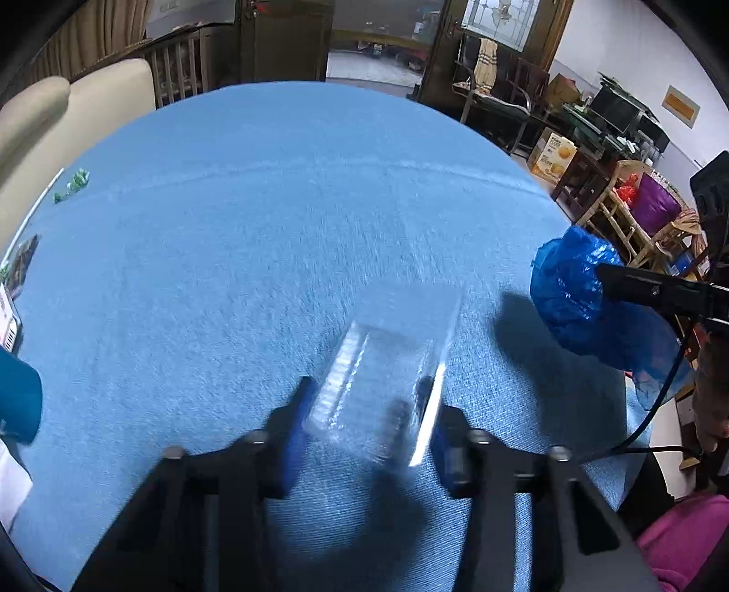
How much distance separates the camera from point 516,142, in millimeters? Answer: 1711 mm.
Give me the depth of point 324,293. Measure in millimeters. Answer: 158 mm.
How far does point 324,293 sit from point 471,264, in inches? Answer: 4.2 in.
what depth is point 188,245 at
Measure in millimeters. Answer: 163 mm.
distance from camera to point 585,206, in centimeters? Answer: 133.9 cm.
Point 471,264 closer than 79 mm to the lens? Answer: No.
